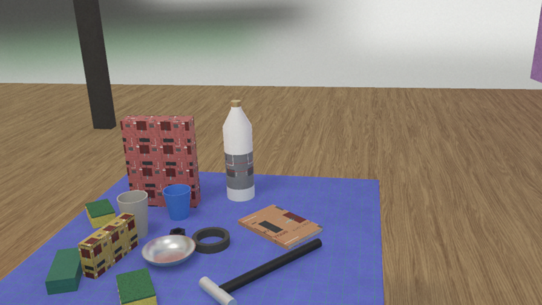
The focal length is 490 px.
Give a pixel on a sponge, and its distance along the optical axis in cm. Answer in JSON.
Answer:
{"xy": [100, 212], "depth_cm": 140.4}

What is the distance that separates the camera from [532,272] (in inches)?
85.38

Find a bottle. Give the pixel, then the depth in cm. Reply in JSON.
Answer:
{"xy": [238, 154], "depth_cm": 148.0}

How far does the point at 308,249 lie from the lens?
1.226 meters

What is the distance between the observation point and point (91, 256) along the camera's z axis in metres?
1.141

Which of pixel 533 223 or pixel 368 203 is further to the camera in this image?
pixel 533 223

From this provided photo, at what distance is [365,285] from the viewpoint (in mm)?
1110

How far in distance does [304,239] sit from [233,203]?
310 millimetres

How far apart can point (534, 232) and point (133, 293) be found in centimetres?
216.9

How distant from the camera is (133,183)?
1498 millimetres

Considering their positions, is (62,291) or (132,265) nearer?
(62,291)

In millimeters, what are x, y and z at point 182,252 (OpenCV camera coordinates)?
(-227, 255, 1258)

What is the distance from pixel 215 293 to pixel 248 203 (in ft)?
1.590

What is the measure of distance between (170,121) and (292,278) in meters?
0.577

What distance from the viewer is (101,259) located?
1175 millimetres

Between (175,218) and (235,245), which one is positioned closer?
(235,245)

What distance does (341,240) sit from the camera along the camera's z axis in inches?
51.03

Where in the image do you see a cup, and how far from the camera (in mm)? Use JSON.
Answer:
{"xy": [178, 201], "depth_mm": 1395}

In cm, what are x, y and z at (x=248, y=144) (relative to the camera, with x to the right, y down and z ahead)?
(-6.9, -2.5, 148.4)

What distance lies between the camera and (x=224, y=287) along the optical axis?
1080mm
